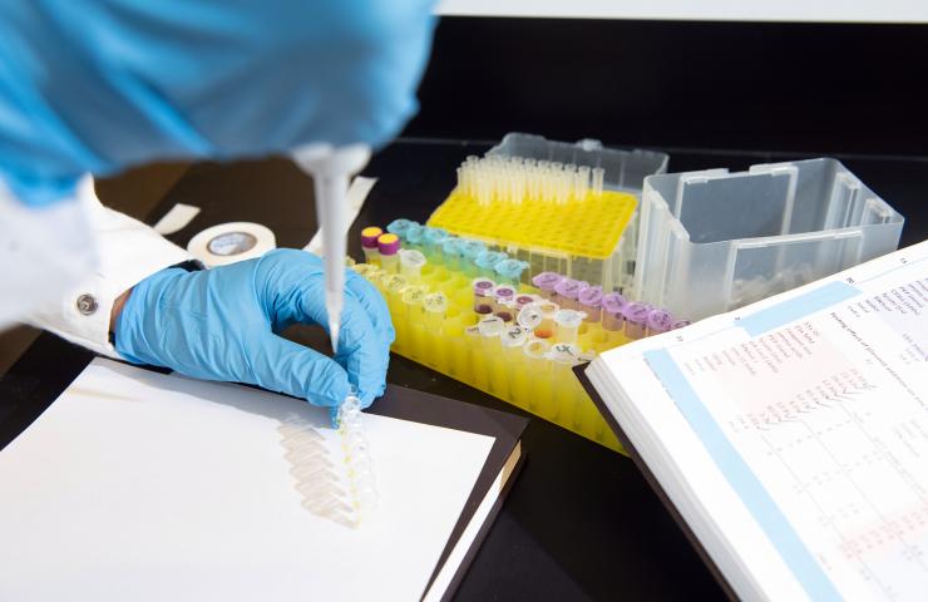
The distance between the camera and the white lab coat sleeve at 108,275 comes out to 0.642 metres.
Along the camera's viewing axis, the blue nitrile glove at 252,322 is 0.615 metres out.
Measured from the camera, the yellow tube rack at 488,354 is 0.634 metres away.
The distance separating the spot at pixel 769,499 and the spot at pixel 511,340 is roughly 0.168 metres.
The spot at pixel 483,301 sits 0.659 metres from the camera.
